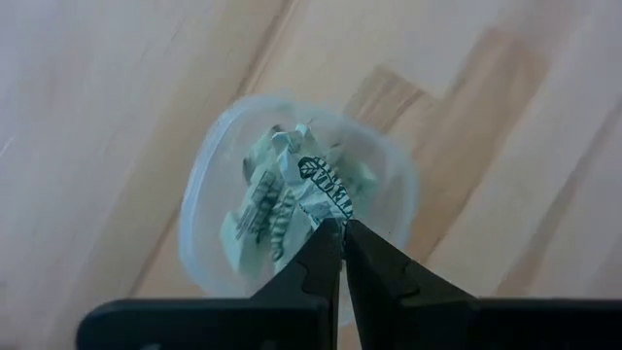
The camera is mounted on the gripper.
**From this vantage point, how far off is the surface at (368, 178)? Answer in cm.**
16.1 cm

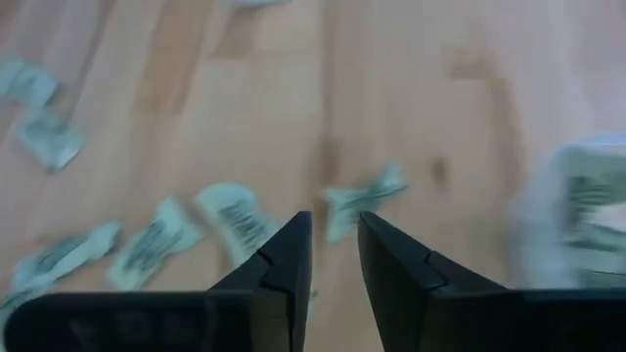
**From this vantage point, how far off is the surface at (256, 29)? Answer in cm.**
24.5 cm

